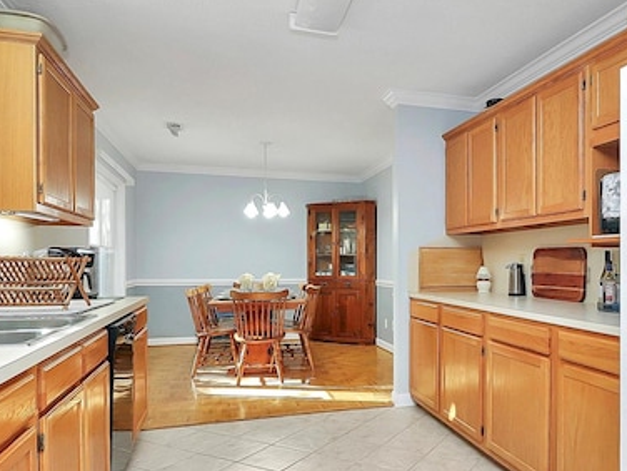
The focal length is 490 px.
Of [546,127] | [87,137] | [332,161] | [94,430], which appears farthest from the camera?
[332,161]

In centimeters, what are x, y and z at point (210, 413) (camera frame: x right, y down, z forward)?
(-75, 135, 374)

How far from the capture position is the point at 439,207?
3880mm

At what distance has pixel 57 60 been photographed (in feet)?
9.01

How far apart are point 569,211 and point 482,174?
95cm

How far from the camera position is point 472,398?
9.00 ft

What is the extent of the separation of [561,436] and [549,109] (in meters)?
1.74

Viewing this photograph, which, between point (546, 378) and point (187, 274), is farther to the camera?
point (187, 274)

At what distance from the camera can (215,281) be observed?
283 inches

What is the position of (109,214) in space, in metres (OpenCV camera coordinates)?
(-2.35, -0.22, 6.27)

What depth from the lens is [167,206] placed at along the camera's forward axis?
7.09 metres

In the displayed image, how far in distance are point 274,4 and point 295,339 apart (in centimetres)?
388

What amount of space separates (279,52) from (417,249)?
1691 mm

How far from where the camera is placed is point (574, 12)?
255cm

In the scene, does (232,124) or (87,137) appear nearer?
(87,137)

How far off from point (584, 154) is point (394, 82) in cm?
170

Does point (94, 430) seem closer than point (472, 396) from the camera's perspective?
Yes

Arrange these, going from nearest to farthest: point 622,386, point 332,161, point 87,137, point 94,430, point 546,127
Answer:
1. point 622,386
2. point 94,430
3. point 546,127
4. point 87,137
5. point 332,161

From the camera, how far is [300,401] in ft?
12.9

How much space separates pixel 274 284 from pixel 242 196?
2.62m

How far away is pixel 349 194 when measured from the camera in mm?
7573

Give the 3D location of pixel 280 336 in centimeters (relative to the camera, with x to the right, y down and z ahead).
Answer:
(-27, 93, 449)

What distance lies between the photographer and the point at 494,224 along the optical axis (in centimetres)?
315
